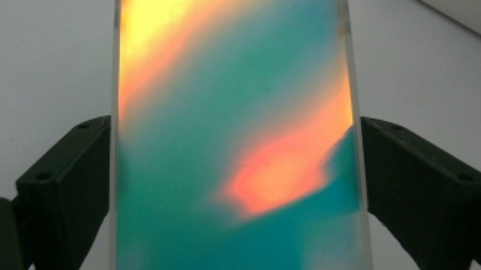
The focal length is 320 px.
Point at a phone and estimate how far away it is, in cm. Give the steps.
Position in the image: (240, 203)
Endpoints: (114, 112), (355, 112)
Apparent size = 355 − 114 = 241 px
Physical size ≈ 6.0 cm
Depth = focal length × physical size ÷ apparent size = 320 × 6.0 ÷ 241 = 8.0 cm
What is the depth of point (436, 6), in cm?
28.4
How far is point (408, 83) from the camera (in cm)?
24.2
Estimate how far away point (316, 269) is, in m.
0.075
